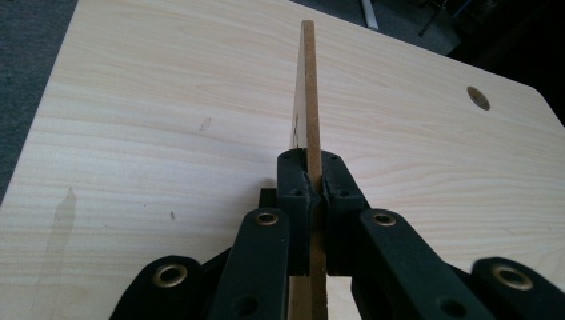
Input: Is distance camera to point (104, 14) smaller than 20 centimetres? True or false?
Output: false
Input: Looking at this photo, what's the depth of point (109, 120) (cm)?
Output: It's 20.9 centimetres away.
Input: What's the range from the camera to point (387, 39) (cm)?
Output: It's 44.1 centimetres away.
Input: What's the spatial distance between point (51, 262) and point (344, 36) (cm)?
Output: Around 38.9 centimetres.
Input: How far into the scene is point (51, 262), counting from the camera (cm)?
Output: It's about 15.8 centimetres away.
